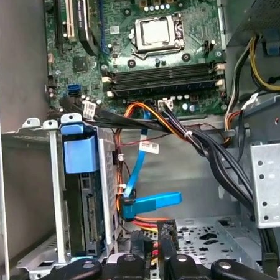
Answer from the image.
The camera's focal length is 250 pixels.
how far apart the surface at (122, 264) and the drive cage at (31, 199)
20.3 centimeters
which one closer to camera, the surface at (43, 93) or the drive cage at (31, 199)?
the drive cage at (31, 199)
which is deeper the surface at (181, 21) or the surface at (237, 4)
the surface at (181, 21)
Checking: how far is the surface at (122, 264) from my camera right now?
10.4 centimeters
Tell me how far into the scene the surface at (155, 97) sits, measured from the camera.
33.1 centimeters
